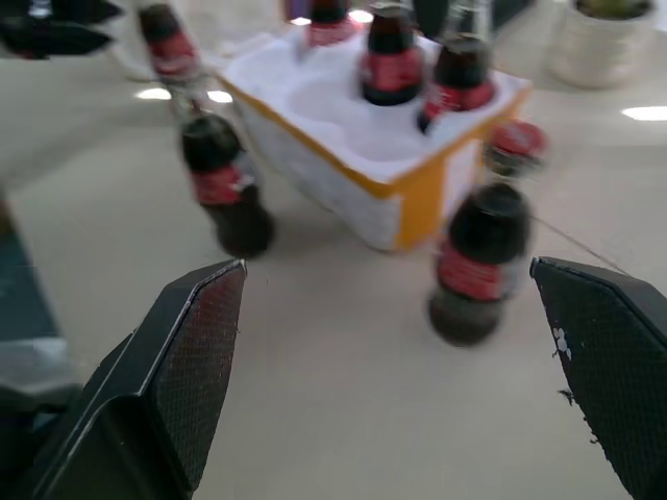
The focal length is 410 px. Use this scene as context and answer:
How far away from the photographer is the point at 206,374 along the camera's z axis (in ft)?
0.243

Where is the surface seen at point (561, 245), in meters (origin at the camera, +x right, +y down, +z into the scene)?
(0.208, -0.004, 0.367)

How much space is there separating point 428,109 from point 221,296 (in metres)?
0.282

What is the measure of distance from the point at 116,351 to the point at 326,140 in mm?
269

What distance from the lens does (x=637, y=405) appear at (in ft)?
0.212

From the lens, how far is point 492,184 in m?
0.222

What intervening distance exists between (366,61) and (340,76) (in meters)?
0.049

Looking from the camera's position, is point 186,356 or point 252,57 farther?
point 252,57

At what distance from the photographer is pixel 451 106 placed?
1.017 feet

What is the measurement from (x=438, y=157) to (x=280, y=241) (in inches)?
6.47

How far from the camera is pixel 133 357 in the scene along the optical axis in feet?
0.201

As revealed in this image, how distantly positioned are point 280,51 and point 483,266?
30.1 cm

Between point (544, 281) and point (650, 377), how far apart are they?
0.035m

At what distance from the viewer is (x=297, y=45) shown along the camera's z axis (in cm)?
41.1

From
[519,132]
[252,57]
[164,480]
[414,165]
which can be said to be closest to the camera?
[164,480]

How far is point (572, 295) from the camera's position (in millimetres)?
84

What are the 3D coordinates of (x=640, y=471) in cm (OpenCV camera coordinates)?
(4.9, 3.5, 6.4)

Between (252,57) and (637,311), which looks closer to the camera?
(637,311)

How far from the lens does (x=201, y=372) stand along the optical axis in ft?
0.236

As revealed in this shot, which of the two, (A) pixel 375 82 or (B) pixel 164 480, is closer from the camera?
(B) pixel 164 480

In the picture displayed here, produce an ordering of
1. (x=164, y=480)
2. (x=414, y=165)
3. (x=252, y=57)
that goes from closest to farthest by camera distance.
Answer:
1. (x=164, y=480)
2. (x=414, y=165)
3. (x=252, y=57)

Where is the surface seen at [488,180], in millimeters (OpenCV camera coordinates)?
(86, -37, 222)

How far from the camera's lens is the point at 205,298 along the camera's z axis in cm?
7.6
